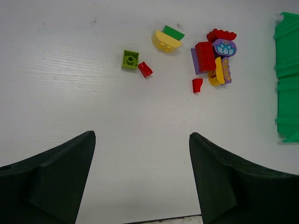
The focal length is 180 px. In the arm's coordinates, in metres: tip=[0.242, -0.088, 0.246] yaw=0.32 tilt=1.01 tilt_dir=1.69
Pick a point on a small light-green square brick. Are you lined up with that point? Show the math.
Small light-green square brick: at (130, 59)
Where the gripper would land if lowered vertically: (110, 133)
Gap right in the picture ≈ 0.035 m
Gap up in the picture ≈ 0.154 m
Picture right, in the arm's axes = (cos(yaw), sin(yaw)) = (cos(0.32), sin(0.32)) = (0.949, 0.315)
Picture up, in the arm's axes = (-sin(yaw), cos(yaw)) = (-0.315, 0.949)
Move = gap right * picture right + gap up * picture up = 0.035 * (0.949, 0.315) + 0.154 * (-0.315, 0.949) = (-0.015, 0.157) m
Goal = tip + move = (0.242, -0.088) + (-0.015, 0.157) = (0.227, 0.069) m
Distance to move = sqrt((-0.015)^2 + 0.157^2) = 0.158 m
Lined up (within 0.02 m)? 0.158 >= 0.02, so no
